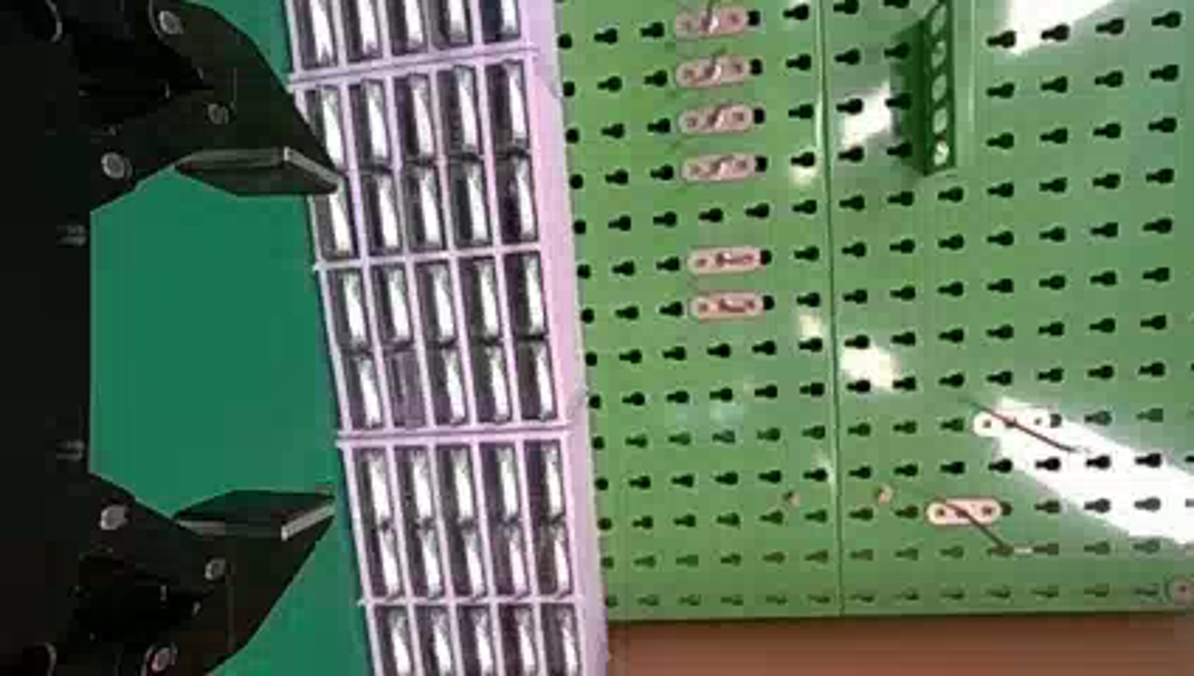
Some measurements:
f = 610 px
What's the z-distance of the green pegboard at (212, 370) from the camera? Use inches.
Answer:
Its depth is about 17.0 inches.
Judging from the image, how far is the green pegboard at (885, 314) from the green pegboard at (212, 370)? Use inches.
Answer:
I get 24.7 inches.
